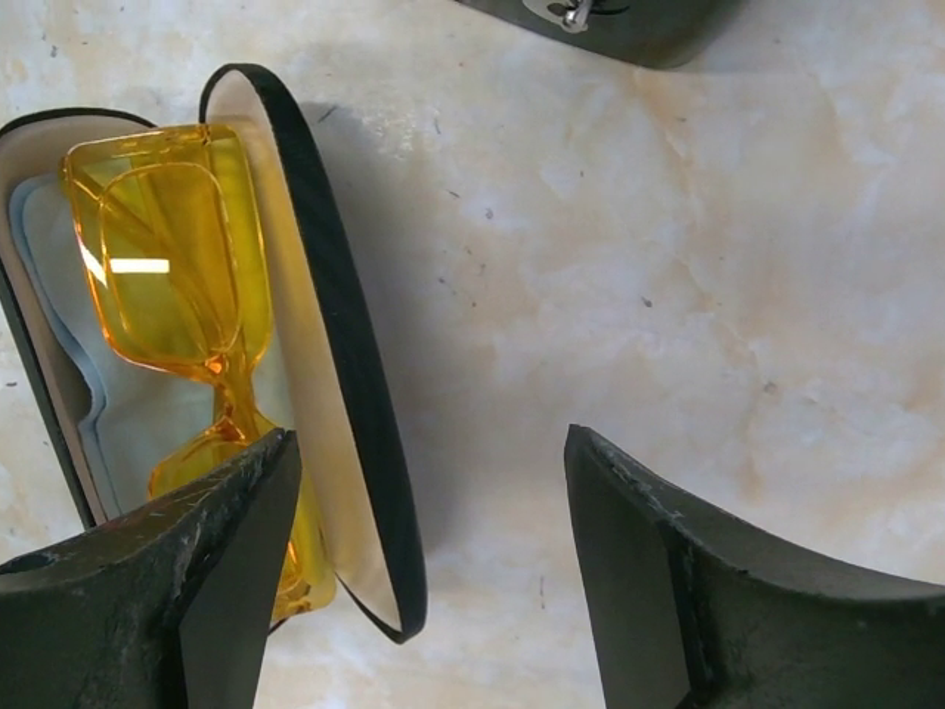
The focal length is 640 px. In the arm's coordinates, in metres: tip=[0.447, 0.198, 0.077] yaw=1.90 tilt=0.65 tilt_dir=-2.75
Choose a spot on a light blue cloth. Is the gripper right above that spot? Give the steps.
Light blue cloth: pixel (58, 281)
Going straight down, the gripper lands at: (442, 383)
Error right in the picture ≈ -0.097 m
Error up in the picture ≈ 0.035 m
Picture right, in the arm's axes = (cos(yaw), sin(yaw)) = (cos(1.90), sin(1.90)) = (-0.323, 0.946)
Picture up, in the arm's axes = (-sin(yaw), cos(yaw)) = (-0.946, -0.323)
Move = error right × picture right + error up × picture up = -0.097 × (-0.323, 0.946) + 0.035 × (-0.946, -0.323) = (-0.002, -0.103) m
Target = tip + move = (0.447, 0.198) + (-0.002, -0.103) = (0.445, 0.095) m
Distance to move = √((-0.002)² + (-0.103)²) = 0.103 m
Lined up (within 0.02 m)? 0.103 ≥ 0.02, so no
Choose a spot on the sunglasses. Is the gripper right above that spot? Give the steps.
Sunglasses: pixel (169, 266)
Going straight down, the gripper lands at: (442, 383)
Error right in the picture ≈ -0.068 m
Error up in the picture ≈ 0.039 m
Picture right, in the arm's axes = (cos(yaw), sin(yaw)) = (cos(1.90), sin(1.90)) = (-0.323, 0.946)
Picture up, in the arm's axes = (-sin(yaw), cos(yaw)) = (-0.946, -0.323)
Move = error right × picture right + error up × picture up = -0.068 × (-0.323, 0.946) + 0.039 × (-0.946, -0.323) = (-0.015, -0.077) m
Target = tip + move = (0.447, 0.198) + (-0.015, -0.077) = (0.432, 0.121) m
Distance to move = √((-0.015)² + (-0.077)²) = 0.078 m
Lined up (within 0.02 m)? 0.078 ≥ 0.02, so no
